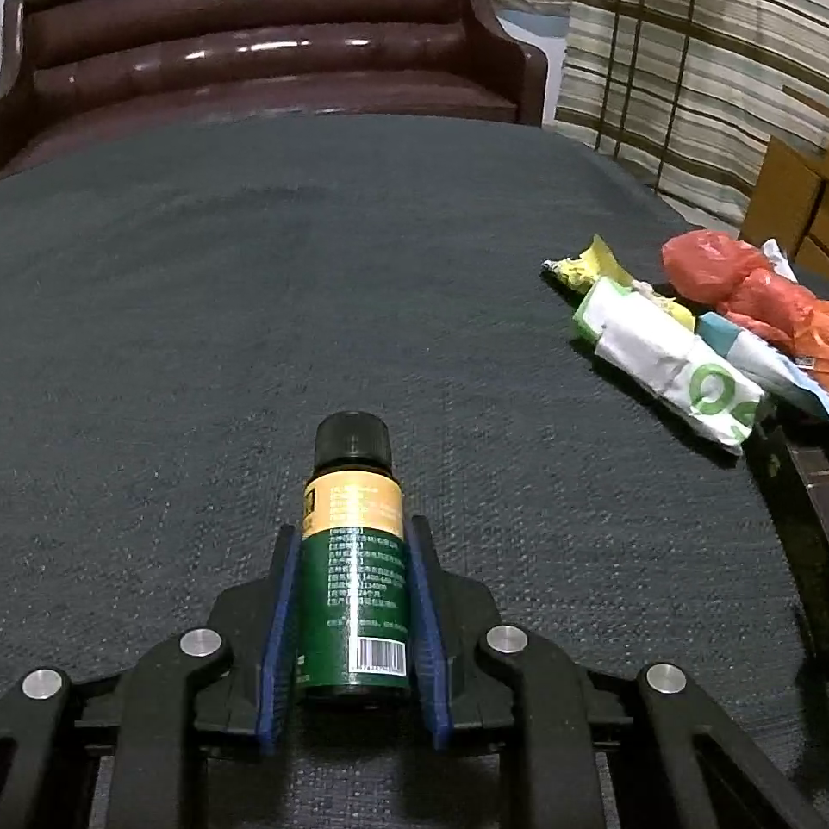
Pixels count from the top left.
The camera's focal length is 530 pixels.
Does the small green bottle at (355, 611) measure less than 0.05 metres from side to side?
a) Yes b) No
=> a) Yes
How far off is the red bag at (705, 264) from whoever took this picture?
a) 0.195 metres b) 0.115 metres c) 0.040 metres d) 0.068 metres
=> a) 0.195 metres
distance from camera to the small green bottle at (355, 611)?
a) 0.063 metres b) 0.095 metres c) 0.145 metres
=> b) 0.095 metres
